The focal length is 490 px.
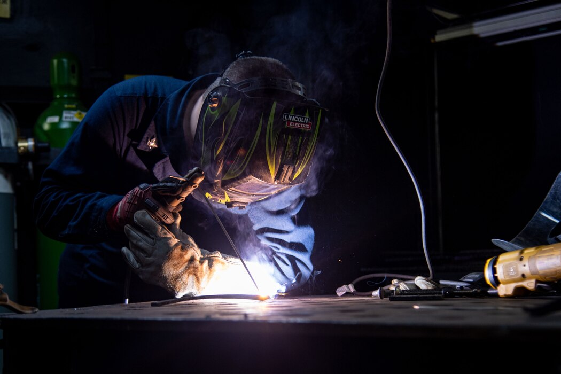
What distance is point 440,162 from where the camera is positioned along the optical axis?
229cm

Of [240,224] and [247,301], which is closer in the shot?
[247,301]

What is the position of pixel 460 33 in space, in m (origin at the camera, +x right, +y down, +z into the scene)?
(0.80, -0.68, 2.16)

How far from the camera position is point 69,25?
8.75 feet

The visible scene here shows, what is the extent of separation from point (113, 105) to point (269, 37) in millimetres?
824

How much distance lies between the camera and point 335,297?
53.6 inches

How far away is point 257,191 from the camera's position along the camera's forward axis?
1573 mm

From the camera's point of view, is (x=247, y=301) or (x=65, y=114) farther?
(x=65, y=114)

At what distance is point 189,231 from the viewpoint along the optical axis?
200cm

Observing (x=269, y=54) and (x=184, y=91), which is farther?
(x=269, y=54)

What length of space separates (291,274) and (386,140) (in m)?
0.80

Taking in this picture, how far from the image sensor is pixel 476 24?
2096 millimetres

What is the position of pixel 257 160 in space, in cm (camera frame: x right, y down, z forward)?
(-7, -8, 146)

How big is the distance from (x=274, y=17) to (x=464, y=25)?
33.0 inches

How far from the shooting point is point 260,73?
4.93 ft

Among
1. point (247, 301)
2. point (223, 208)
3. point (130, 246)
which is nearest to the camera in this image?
point (247, 301)

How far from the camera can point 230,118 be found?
56.6 inches

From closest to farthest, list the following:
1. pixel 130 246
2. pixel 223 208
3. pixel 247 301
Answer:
pixel 247 301
pixel 130 246
pixel 223 208

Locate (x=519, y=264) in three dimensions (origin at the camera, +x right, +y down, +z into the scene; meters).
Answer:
(0.53, 0.17, 1.08)

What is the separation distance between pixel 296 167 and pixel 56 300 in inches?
58.8

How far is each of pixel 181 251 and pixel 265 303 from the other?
51cm

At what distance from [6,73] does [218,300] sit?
79.5 inches

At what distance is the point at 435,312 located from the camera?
68 centimetres
